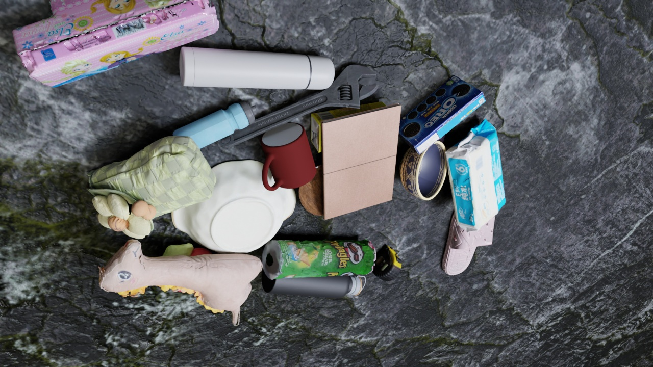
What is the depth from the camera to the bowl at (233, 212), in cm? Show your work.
Edge pixels: (262, 163), (192, 239)
Actual size across the line of sight ≈ 17.6 cm
Size in the image = √((262 − 192)² + (239 − 163)²) = 103 px
Focal length ≈ 470 px
Depth = focal length × actual size / size in the image = 470 × 17.6 / 103 = 80.3 cm
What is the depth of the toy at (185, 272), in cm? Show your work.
Edge pixels: (113, 255), (250, 292)
Actual size across the line of sight ≈ 23.2 cm
Size in the image = √((250 − 113)² + (292 − 255)²) = 142 px
Depth = focal length × actual size / size in the image = 470 × 23.2 / 142 = 76.8 cm
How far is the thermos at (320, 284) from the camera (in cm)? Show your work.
Edge pixels: (262, 285), (363, 287)
Actual size across the line of sight ≈ 20.7 cm
Size in the image = √((363 − 262)² + (287 − 285)²) = 101 px
Depth = focal length × actual size / size in the image = 470 × 20.7 / 101 = 96.3 cm
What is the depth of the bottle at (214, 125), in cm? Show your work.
Edge pixels: (175, 135), (247, 103)
Actual size across the line of sight ≈ 11.9 cm
Size in the image = √((247 − 175)² + (135 − 103)²) = 79 px
Depth = focal length × actual size / size in the image = 470 × 11.9 / 79 = 70.8 cm
